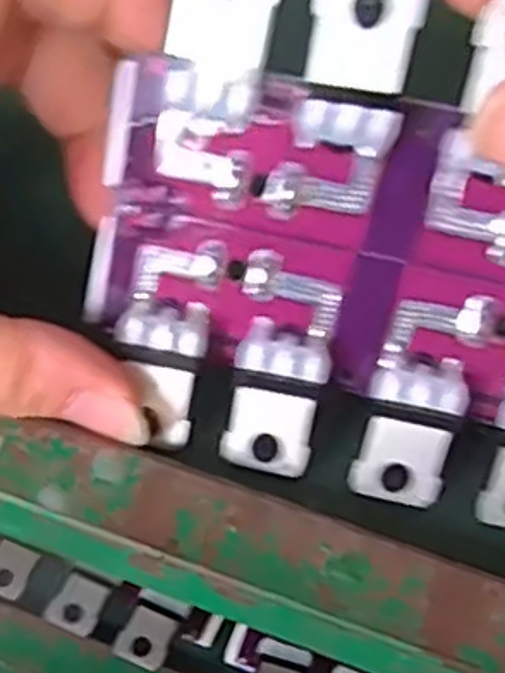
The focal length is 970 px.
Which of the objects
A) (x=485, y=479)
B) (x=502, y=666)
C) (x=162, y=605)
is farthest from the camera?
(x=162, y=605)

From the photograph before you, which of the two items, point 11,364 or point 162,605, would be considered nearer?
point 11,364

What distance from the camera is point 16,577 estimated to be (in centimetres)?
29.9

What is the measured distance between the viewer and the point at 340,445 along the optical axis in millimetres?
191

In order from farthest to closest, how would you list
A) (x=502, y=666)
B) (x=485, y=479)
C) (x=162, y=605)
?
(x=162, y=605)
(x=485, y=479)
(x=502, y=666)

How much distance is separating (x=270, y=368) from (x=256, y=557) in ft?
0.120

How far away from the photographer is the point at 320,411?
0.623ft

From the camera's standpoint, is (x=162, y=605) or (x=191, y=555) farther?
(x=162, y=605)

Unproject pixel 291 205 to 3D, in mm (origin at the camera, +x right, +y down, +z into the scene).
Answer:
(7, -24, 187)

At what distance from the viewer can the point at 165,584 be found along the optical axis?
0.181 metres

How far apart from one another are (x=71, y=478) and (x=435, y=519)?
0.237ft

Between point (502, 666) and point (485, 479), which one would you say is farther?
point (485, 479)

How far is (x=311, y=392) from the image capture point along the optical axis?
0.189 m

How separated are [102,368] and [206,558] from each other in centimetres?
4.1

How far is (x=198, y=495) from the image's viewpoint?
0.182m

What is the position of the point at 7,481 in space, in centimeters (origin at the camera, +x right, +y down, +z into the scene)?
(-4.7, 2.8, 18.0)

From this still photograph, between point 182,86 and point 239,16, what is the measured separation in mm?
15

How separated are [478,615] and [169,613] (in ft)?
0.478

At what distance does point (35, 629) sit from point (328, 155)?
192 mm

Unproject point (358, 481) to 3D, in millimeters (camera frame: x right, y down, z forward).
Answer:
(21, 29, 192)

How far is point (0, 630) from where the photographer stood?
30.1cm

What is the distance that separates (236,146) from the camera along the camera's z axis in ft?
0.599

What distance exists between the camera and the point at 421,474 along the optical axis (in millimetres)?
191
